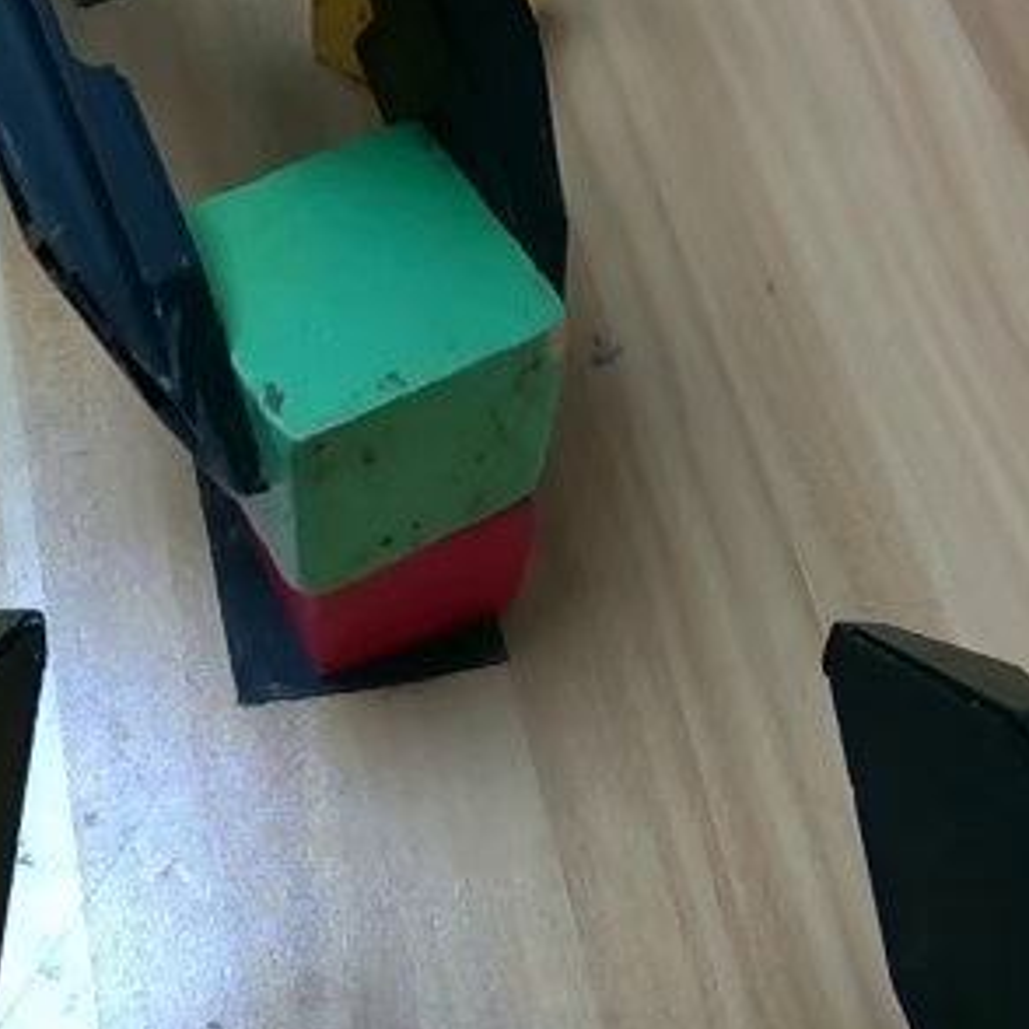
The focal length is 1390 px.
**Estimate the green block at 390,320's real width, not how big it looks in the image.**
around 4.1 centimeters

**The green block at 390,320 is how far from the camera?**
around 17.1 centimeters

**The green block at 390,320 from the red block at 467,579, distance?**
around 7.1 centimeters

